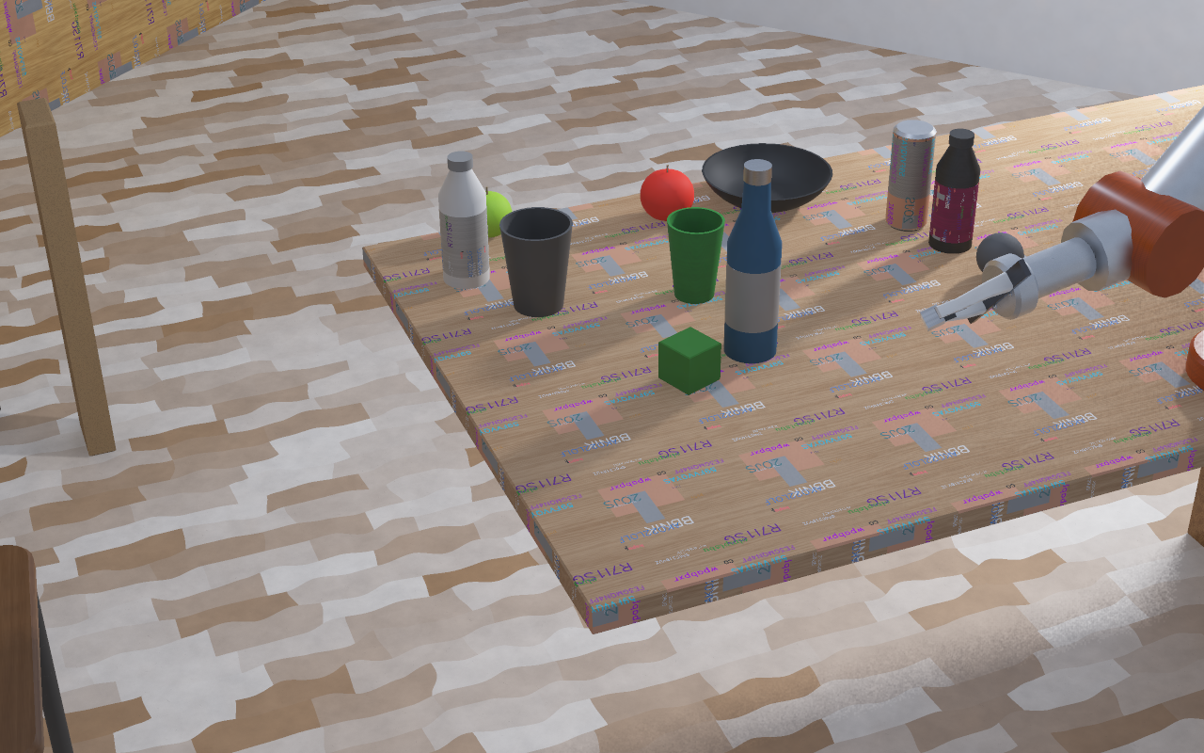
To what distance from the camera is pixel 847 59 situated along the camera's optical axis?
199.16 inches

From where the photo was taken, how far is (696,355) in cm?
193.3

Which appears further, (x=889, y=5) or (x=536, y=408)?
(x=889, y=5)

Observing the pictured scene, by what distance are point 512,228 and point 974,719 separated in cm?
121.3

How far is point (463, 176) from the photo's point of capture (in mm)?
2093

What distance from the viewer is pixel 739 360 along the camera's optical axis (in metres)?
2.009

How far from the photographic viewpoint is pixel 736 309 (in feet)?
6.492

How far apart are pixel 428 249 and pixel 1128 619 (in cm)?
144.9

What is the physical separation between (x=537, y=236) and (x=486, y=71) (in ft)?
9.797

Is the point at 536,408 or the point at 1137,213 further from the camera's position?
the point at 536,408

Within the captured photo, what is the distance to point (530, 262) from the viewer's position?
6.723ft

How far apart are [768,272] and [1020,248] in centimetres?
37.1

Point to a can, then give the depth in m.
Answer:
(910, 175), 2.227 m

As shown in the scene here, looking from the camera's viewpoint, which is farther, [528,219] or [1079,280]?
[528,219]

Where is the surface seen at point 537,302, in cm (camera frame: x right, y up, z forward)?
(-7.5, 8.6, 208.5)

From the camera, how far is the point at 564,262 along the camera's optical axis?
6.798 feet

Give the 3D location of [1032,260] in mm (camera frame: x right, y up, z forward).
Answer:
(403, 109, 1676)

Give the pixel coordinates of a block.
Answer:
(689,360)

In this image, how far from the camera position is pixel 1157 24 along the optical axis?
4.713 metres
